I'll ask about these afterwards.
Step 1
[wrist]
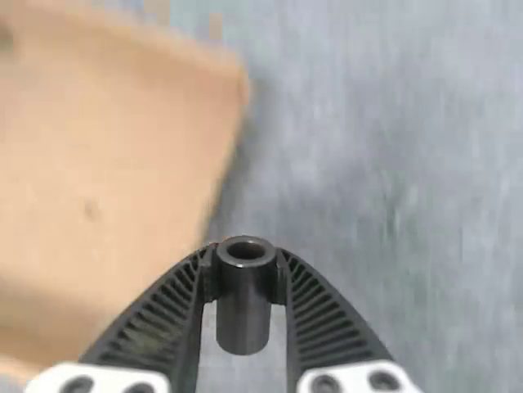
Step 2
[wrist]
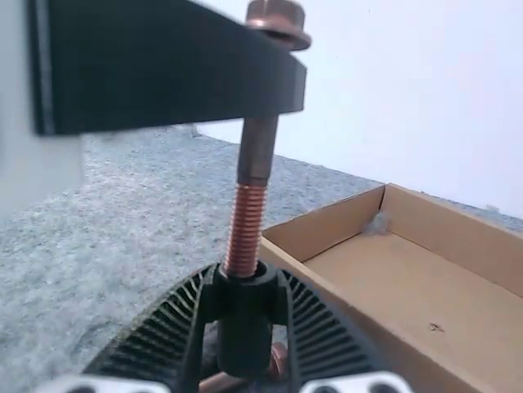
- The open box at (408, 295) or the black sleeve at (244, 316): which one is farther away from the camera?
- The open box is the farther one.
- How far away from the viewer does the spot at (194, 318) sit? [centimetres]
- About 10.1 cm.
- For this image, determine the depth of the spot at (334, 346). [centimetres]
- It's about 8.9 cm away.
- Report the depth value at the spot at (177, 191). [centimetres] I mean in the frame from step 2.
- 36.9 cm, roughly.
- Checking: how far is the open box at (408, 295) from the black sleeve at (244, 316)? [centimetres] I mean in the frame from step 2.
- Somewhere around 16.2 cm.
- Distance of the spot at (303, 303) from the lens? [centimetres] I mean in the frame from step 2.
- Its depth is about 10.8 cm.
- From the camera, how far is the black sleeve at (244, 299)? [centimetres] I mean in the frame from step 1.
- About 11.6 cm.
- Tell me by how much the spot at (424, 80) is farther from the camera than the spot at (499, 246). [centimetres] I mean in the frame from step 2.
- The gap is 13.1 cm.
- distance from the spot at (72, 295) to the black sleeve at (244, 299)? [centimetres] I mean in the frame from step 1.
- Straight line: 13.7 cm.
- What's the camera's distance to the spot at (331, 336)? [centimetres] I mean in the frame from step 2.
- 9.2 cm or so.
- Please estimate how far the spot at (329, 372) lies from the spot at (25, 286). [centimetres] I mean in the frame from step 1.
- Somewhere around 19.7 cm.
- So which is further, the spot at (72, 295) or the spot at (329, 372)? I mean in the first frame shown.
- That's the spot at (72, 295).
